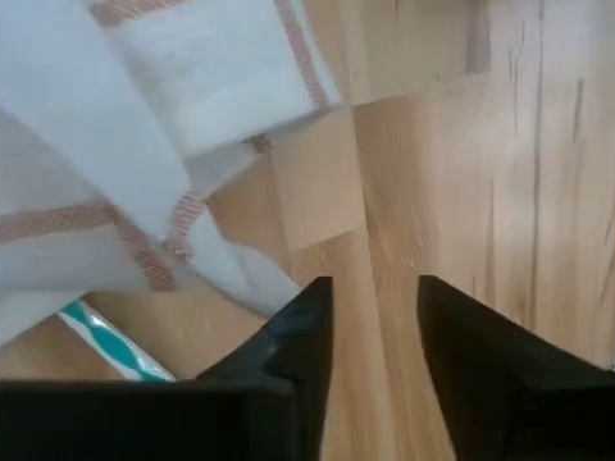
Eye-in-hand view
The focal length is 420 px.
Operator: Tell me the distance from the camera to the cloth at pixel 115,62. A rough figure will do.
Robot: Close to 4 in.
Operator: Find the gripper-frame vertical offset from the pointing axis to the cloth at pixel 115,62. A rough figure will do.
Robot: 2 in up relative to the gripper axis.
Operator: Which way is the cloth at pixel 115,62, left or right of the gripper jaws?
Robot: Left, that's it.
